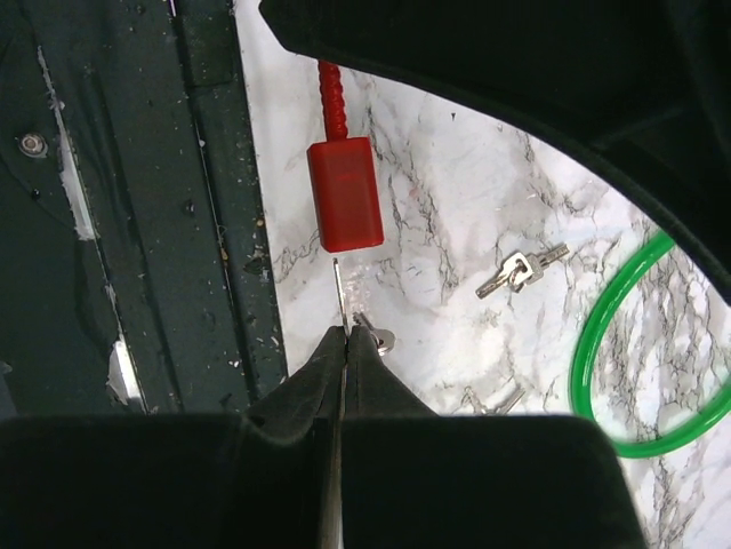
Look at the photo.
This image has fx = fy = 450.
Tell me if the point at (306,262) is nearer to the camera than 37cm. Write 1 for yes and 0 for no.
1
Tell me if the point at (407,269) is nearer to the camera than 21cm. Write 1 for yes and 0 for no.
0
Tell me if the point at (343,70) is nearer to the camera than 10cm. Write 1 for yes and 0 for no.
0
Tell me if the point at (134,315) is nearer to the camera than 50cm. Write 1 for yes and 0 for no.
1
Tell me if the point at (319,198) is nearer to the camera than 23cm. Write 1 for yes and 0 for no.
1
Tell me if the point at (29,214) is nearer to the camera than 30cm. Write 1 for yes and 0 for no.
1
